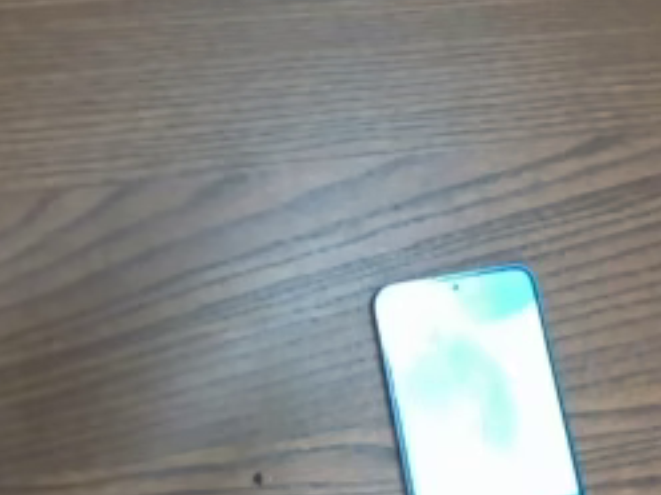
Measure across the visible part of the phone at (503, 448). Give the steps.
Physical span ≈ 7.5 cm
Opposite edges: (402, 468), (570, 436)
Span in the image = √((570 − 402)² + (468 − 436)²) = 171 px
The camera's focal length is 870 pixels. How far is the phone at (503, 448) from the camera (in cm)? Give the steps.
Depth = focal length × physical span / span in the image = 870 × 7.5 / 171 = 38.2 cm
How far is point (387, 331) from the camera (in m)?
0.381
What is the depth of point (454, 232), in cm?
40.5
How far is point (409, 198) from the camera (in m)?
0.406
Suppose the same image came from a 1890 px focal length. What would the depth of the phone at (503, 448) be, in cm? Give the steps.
Depth = focal length × physical span / span in the image = 1890 × 7.5 / 171 = 82.9 cm
